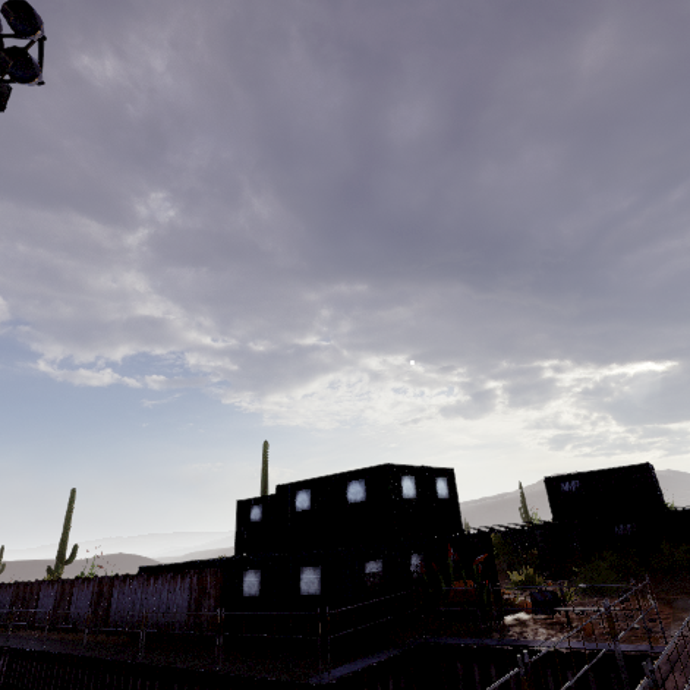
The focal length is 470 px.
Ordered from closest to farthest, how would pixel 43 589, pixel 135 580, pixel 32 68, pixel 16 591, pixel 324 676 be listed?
pixel 32 68
pixel 324 676
pixel 135 580
pixel 43 589
pixel 16 591

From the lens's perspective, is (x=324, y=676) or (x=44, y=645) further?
(x=44, y=645)

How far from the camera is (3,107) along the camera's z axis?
8989 mm

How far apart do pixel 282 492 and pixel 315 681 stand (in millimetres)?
9411

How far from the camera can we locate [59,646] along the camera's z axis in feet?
71.3

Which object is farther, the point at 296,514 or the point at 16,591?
the point at 16,591

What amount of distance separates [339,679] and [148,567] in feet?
42.3

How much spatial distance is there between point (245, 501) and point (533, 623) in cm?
1572

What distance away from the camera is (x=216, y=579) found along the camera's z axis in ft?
61.0

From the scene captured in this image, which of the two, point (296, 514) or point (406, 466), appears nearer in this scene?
point (406, 466)

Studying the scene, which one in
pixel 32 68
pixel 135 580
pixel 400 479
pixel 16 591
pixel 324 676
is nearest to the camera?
pixel 32 68

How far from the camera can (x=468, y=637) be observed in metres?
14.3

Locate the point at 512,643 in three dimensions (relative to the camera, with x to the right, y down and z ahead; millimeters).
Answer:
(4529, 7880, 12984)

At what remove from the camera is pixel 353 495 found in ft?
60.2

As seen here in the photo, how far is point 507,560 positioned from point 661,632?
1910 cm

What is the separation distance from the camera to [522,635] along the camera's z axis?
13872mm

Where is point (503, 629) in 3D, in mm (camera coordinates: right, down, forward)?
(4876, 8508, 14721)

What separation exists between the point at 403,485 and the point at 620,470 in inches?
664

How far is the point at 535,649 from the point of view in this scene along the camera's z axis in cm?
1228

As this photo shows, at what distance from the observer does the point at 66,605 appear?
2579 centimetres

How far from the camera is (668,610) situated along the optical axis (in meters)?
14.8

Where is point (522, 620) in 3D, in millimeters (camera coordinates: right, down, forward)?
(5908, 8943, 15886)

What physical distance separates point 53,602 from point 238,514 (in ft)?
33.3
